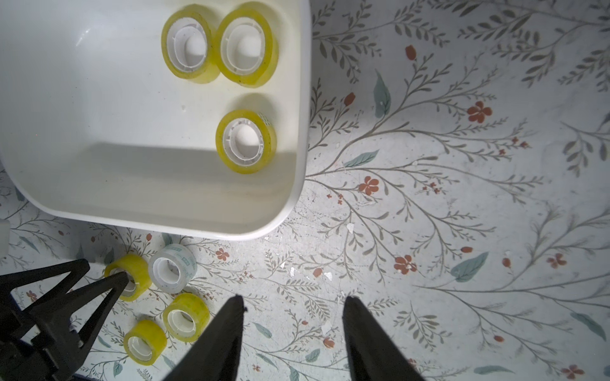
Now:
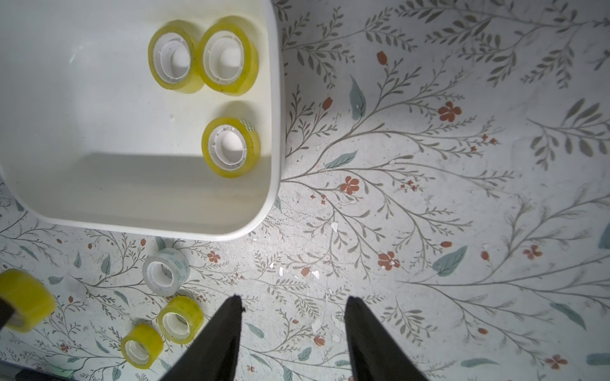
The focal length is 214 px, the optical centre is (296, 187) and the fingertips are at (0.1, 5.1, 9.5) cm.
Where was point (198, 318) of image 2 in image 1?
[204, 315]
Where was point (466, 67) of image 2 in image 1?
[500, 65]
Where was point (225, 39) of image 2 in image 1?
[244, 26]
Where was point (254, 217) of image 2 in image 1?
[273, 218]
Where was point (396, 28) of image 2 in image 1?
[427, 21]
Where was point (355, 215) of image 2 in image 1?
[373, 216]
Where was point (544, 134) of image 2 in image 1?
[578, 139]
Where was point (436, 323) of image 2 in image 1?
[450, 329]
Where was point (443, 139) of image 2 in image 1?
[470, 140]
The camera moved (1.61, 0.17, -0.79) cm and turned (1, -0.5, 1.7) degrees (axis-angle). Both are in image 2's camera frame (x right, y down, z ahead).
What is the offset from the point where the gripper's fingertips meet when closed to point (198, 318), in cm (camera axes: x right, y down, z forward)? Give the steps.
Match in image 1: (204, 315)
Lens distortion: small
With the camera's turn undone = (204, 315) rotated by (-1, 0.5, -1.7) degrees = (209, 322)
Parallax in x = 209 − 198 = 11 px
Pixels from centre = 209 − 296 = -87 px
Depth = (focal length × move right − pixels from centre × move ahead) ÷ parallax = (214 × 1.61 − (-87) × (-0.79)) ÷ 11 = (344.54 − 68.73) ÷ 11 = 275.81 ÷ 11 = 25.1 cm
Right of the camera ≈ -11.5 cm
Down from the camera ≈ 14.4 cm
From the fingertips = (right, down, depth) − fingertips = (-11.5, 14.4, 25.1) − (0.1, 5.1, 9.5) = (-11.6, 9.3, 15.6) cm
Between the fingers? no
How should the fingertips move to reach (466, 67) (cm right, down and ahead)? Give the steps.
Match in image 1: (500, 65)
Lens distortion: small
With the camera's turn undone = (500, 65) rotated by (-1, 0.5, -1.7) degrees = (498, 63)
Parallax in x = 498 − 466 = 32 px
Pixels from centre = 498 − 296 = 202 px
Depth = (focal length × move right − pixels from centre × move ahead) ÷ parallax = (214 × 1.61 − 202 × (-0.79)) ÷ 32 = (344.54 − (-159.58)) ÷ 32 = 504.12 ÷ 32 = 15.8 cm
Right of the camera ≈ 12.6 cm
Down from the camera ≈ -8.3 cm
From the fingertips = (right, down, depth) − fingertips = (12.6, -8.3, 15.8) − (0.1, 5.1, 9.5) = (12.5, -13.4, 6.3) cm
Between the fingers? no
